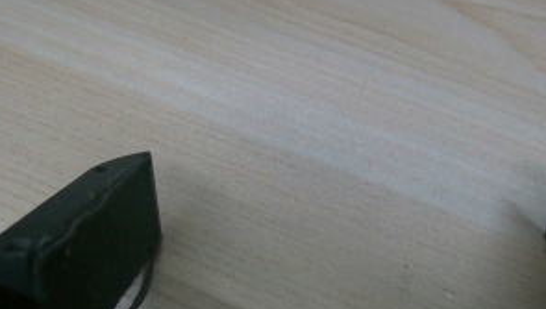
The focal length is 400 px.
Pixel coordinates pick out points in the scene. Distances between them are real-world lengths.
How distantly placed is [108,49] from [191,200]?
59 millimetres

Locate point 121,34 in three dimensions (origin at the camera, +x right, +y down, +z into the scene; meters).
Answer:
(-0.048, -0.038, 0.132)

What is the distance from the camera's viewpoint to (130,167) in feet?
0.244

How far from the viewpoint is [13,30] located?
0.136 meters

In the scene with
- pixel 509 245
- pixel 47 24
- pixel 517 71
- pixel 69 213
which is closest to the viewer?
pixel 69 213

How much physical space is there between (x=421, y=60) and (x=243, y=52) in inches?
2.13

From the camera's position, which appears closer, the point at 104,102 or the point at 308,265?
the point at 308,265

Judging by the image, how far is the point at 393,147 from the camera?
10.6cm

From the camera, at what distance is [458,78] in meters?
0.113

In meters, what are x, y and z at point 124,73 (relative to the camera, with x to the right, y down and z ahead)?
(-0.044, -0.025, 0.125)

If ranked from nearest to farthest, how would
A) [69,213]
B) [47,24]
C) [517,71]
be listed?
[69,213] → [517,71] → [47,24]

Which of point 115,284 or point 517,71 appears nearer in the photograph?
point 115,284

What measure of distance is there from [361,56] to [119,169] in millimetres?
77

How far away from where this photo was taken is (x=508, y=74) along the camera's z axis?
0.367ft

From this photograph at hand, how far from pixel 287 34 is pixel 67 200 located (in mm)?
84

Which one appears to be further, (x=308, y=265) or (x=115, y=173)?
(x=308, y=265)

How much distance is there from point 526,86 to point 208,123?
93 mm

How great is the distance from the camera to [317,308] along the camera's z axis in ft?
0.299

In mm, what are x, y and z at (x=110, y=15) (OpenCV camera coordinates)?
(-53, -45, 135)

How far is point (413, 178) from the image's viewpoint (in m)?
0.101

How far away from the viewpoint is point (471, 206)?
9.7cm

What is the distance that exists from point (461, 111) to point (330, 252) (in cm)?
5.4

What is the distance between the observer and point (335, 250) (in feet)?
0.315
